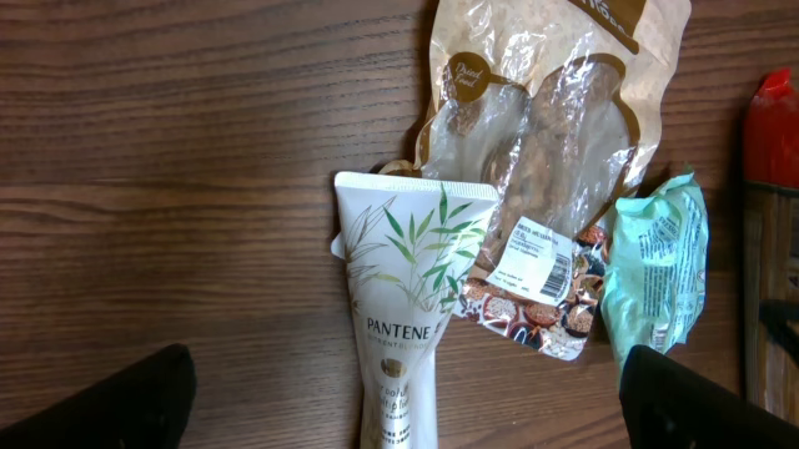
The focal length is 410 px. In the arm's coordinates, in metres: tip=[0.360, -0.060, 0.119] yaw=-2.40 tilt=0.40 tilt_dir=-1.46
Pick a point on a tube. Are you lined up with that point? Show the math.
Tube: pixel (415, 220)
Going straight down, the gripper lands at: (346, 261)
Error right in the image ≈ 0.034 m
Error up in the image ≈ 0.021 m
Image right, in the arm's axes = (cos(yaw), sin(yaw)) = (cos(-2.40), sin(-2.40)) = (-0.737, -0.675)
Image up, in the arm's axes = (-sin(yaw), cos(yaw)) = (0.675, -0.737)
Move = error right × image right + error up × image up = 0.034 × (-0.737, -0.675) + 0.021 × (0.675, -0.737) = (-0.011, -0.038) m
New position = tip + move = (0.360, -0.060) + (-0.011, -0.038) = (0.349, -0.098) m
Length of the move = √((-0.011)² + (-0.038)²) = 0.040 m
Lined up (within 0.02 m)? 0.040 ≥ 0.02, so no
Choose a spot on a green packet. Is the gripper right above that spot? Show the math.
Green packet: pixel (653, 303)
Going straight down, the gripper lands at: (346, 261)
Error right in the image ≈ 0.181 m
Error up in the image ≈ -0.032 m
Image right, in the arm's axes = (cos(yaw), sin(yaw)) = (cos(-2.40), sin(-2.40)) = (-0.737, -0.675)
Image up, in the arm's axes = (-sin(yaw), cos(yaw)) = (0.675, -0.737)
Move = error right × image right + error up × image up = 0.181 × (-0.737, -0.675) + (-0.032) × (0.675, -0.737) = (-0.155, -0.099) m
New position = tip + move = (0.360, -0.060) + (-0.155, -0.099) = (0.205, -0.159) m
Length of the move = √((-0.155)² + (-0.099)²) = 0.184 m
Lined up (within 0.02 m)? 0.184 ≥ 0.02, so no
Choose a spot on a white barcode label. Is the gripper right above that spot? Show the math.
White barcode label: pixel (531, 273)
Going straight down, the gripper lands at: (346, 261)
Error right in the image ≈ 0.099 m
Error up in the image ≈ -0.009 m
Image right, in the arm's axes = (cos(yaw), sin(yaw)) = (cos(-2.40), sin(-2.40)) = (-0.737, -0.675)
Image up, in the arm's axes = (-sin(yaw), cos(yaw)) = (0.675, -0.737)
Move = error right × image right + error up × image up = 0.099 × (-0.737, -0.675) + (-0.009) × (0.675, -0.737) = (-0.079, -0.060) m
New position = tip + move = (0.360, -0.060) + (-0.079, -0.060) = (0.281, -0.120) m
Length of the move = √((-0.079)² + (-0.060)²) = 0.099 m
Lined up (within 0.02 m)? 0.099 ≥ 0.02, so no
